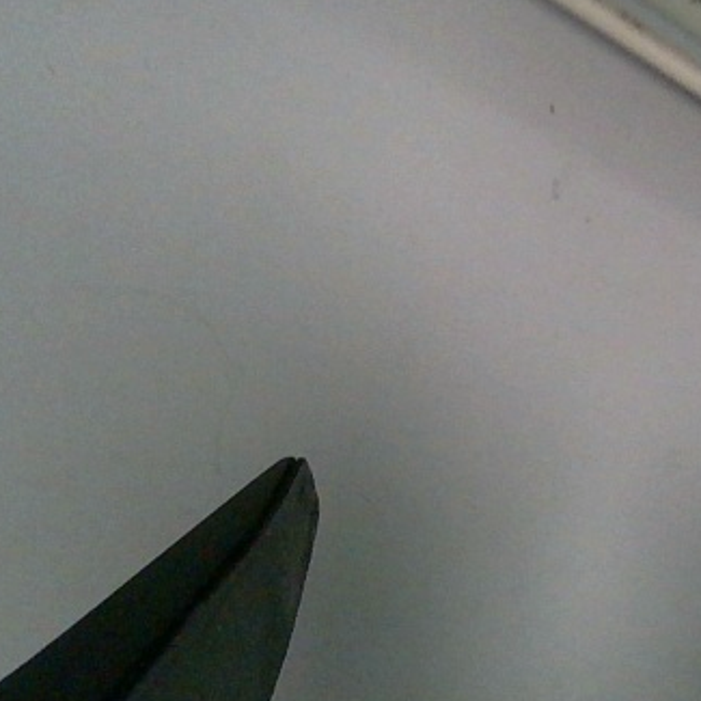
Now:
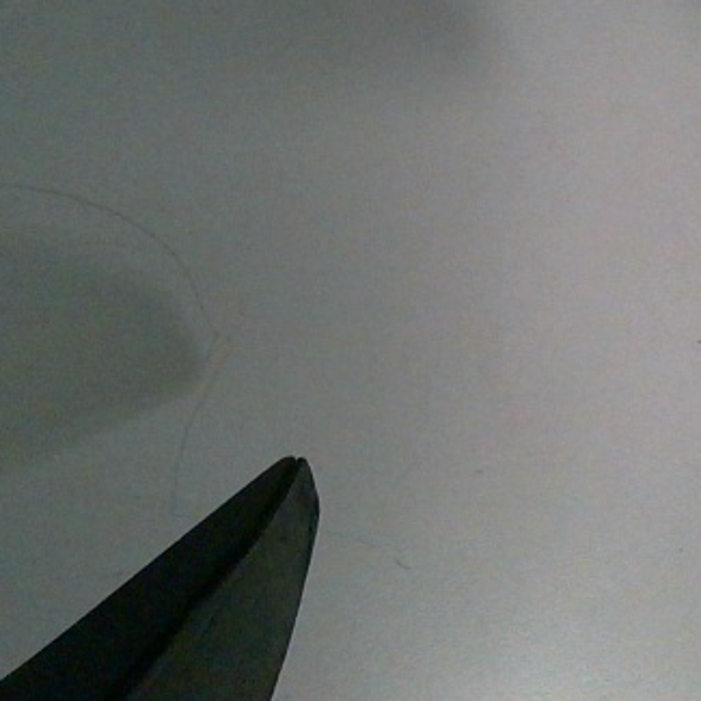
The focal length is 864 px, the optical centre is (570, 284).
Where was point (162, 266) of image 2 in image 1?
[194, 325]
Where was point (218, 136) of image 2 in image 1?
[218, 244]
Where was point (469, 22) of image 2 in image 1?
[365, 151]
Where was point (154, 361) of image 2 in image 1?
[196, 383]
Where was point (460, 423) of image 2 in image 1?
[393, 405]
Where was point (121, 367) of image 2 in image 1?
[178, 388]
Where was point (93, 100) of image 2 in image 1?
[143, 233]
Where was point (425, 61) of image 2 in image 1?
[340, 179]
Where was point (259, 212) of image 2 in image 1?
[248, 286]
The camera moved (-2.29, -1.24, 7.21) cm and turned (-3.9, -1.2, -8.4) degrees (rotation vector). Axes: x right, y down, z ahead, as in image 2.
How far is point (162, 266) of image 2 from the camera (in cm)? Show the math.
In image 1: (194, 325)
Lens distortion: small
Corrected for the turn = (194, 325) rotated by (3.9, 1.2, 8.4) degrees = (217, 213)
Shift in x = 217 − 162 = 55 px
Pixels from centre = 217 − 570 = -353 px
Depth = (focal length × move right − pixels from centre × move ahead) ÷ shift = (864 × (-2.29) − (-353) × 7.21) ÷ 55 = (-1978.56 − (-2545.13)) ÷ 55 = 566.57 ÷ 55 = 10.3 cm
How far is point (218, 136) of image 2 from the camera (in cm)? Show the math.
In image 1: (218, 244)
Lens distortion: small
Corrected for the turn = (218, 244) rotated by (3.9, 1.2, 8.4) degrees = (250, 136)
Shift in x = 250 − 218 = 32 px
Pixels from centre = 250 − 570 = -320 px
Depth = (focal length × move right − pixels from centre × move ahead) ÷ shift = (864 × (-2.29) − (-320) × 7.21) ÷ 32 = (-1978.56 − (-2307.2)) ÷ 32 = 328.64 ÷ 32 = 10.3 cm
